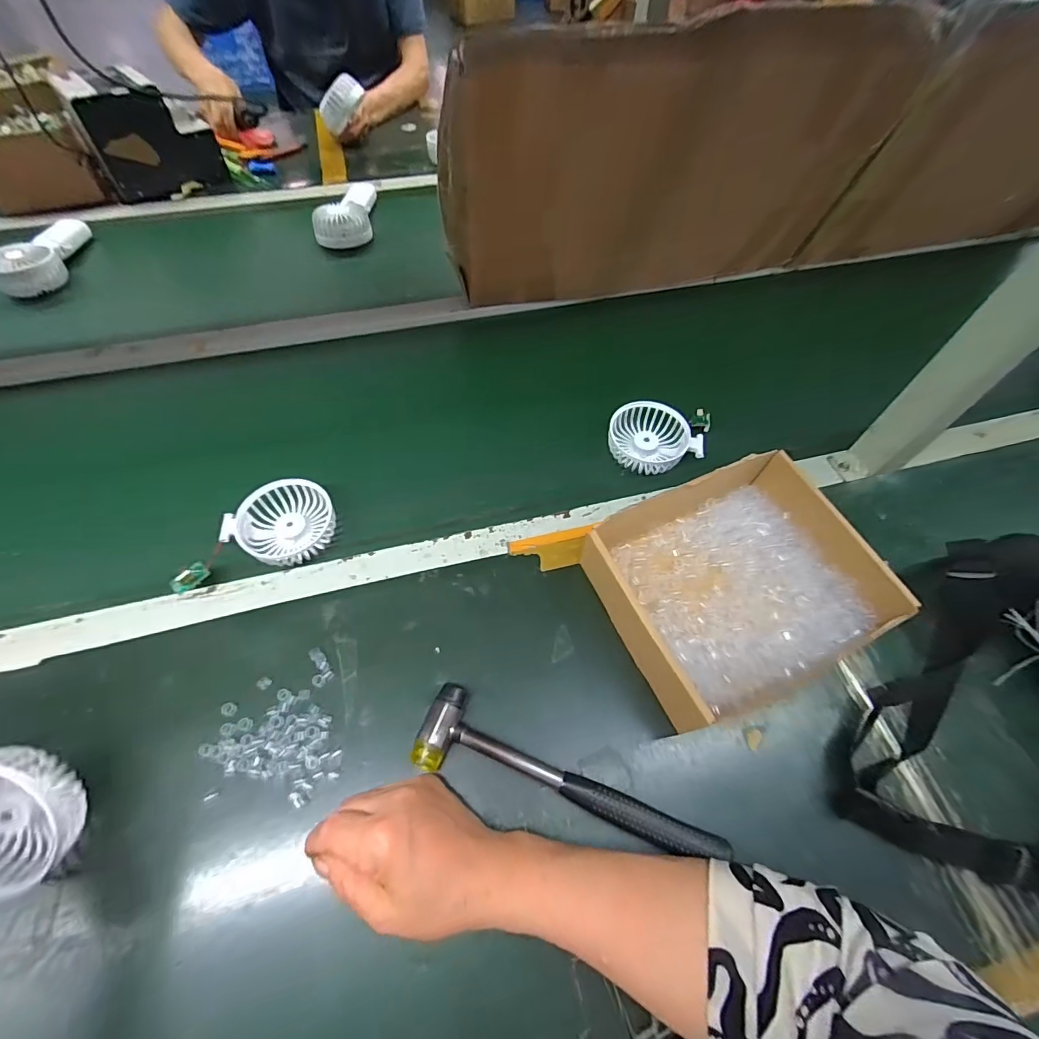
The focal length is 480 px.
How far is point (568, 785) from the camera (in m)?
0.343
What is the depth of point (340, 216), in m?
0.787
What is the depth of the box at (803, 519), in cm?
42.1
